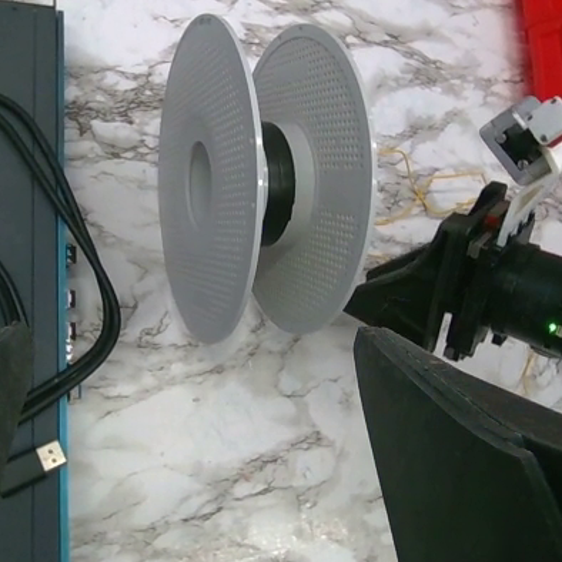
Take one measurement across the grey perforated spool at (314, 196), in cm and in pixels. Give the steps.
Actual size ≈ 17.9 cm
Opposite edges: (314, 27), (314, 330)
Size in pixels = 330 − 27 = 303 px
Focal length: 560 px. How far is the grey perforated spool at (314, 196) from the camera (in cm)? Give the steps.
Distance from the camera = focal length × actual size / size in pixels = 560 × 17.9 / 303 = 33.1 cm
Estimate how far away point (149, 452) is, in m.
0.399
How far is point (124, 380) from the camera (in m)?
0.407
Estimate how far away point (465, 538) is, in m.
0.086
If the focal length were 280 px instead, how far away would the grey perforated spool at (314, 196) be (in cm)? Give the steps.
Distance from the camera = focal length × actual size / size in pixels = 280 × 17.9 / 303 = 16.5 cm
